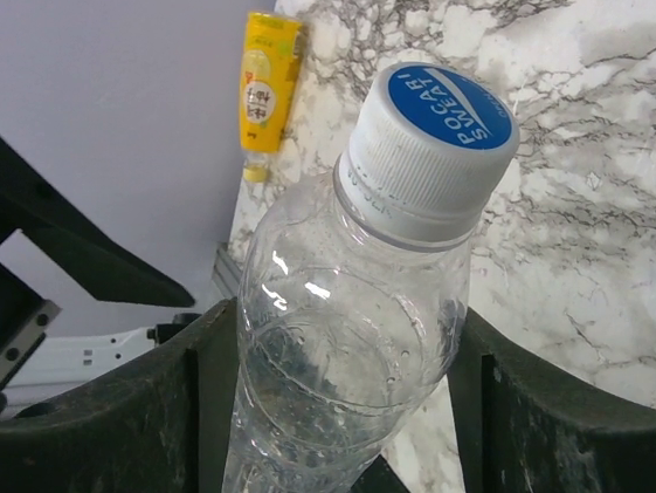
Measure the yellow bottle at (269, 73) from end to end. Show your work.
Physical size ≈ 21.8 cm
Edges: (256, 180), (277, 15)
Apparent size = √((277 - 256)² + (180 - 15)²) = 166 px
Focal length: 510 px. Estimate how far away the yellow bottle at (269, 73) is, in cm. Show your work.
Depth = focal length × physical size / apparent size = 510 × 21.8 / 166 = 67.0 cm
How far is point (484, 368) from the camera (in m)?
0.10
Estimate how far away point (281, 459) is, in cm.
15.3
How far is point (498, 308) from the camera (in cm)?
34.6
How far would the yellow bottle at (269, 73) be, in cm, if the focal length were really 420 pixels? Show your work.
Depth = focal length × physical size / apparent size = 420 × 21.8 / 166 = 55.2 cm
